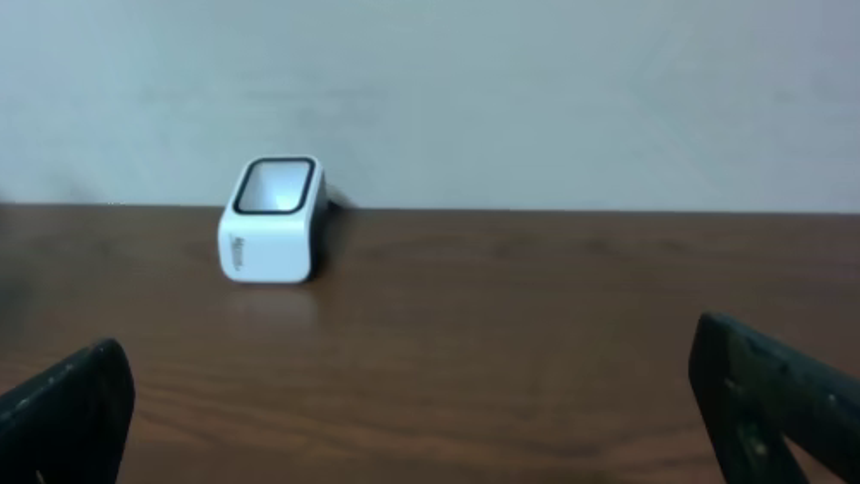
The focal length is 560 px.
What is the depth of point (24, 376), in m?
0.430
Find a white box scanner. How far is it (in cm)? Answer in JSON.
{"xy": [275, 206], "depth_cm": 53.2}
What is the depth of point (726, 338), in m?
0.084
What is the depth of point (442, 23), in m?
0.572
